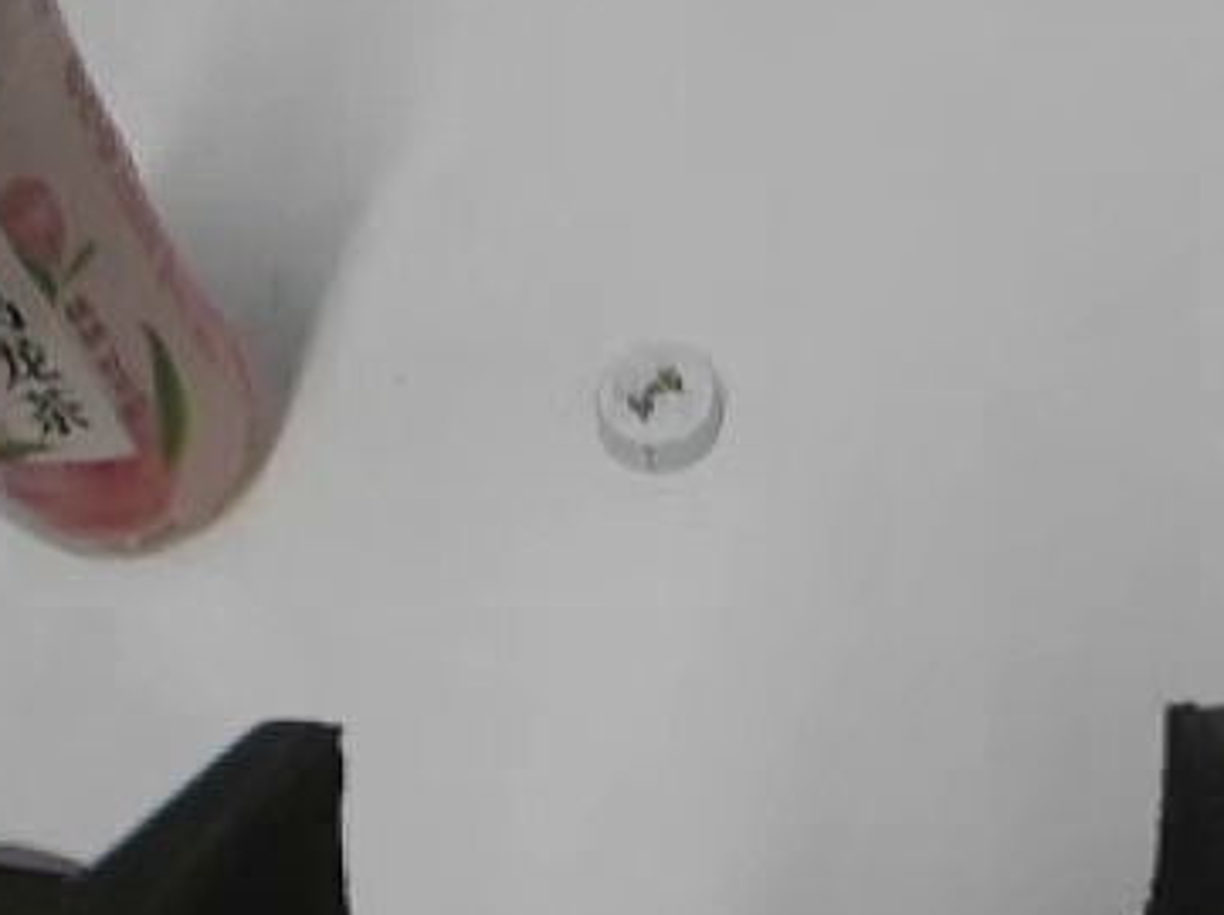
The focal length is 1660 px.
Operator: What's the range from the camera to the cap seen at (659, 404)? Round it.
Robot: ~40cm
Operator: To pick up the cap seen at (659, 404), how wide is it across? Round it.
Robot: ~3cm
